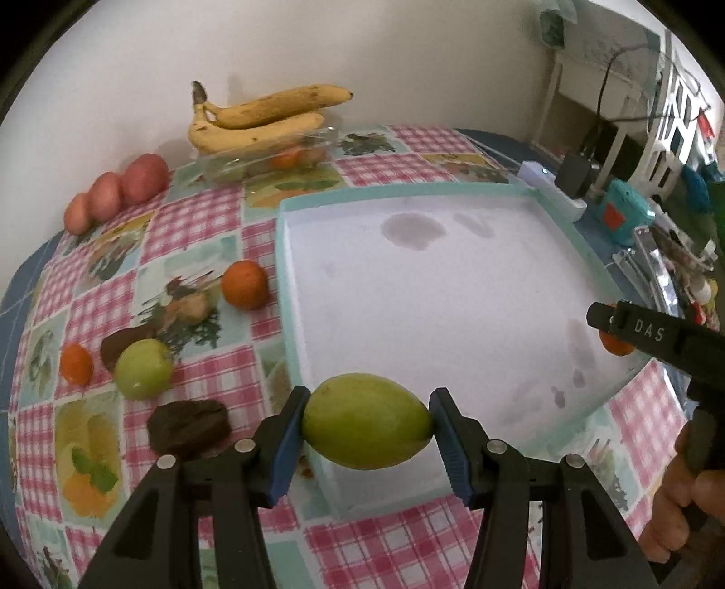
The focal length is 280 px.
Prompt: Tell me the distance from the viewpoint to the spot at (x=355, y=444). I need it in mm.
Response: 89

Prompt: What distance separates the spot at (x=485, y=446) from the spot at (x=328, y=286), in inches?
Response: 6.2

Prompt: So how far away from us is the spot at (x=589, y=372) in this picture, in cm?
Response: 17.5

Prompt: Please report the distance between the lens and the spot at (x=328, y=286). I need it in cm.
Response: 20.3

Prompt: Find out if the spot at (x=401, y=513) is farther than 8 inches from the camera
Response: No.

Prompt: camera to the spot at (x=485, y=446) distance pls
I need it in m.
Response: 0.073

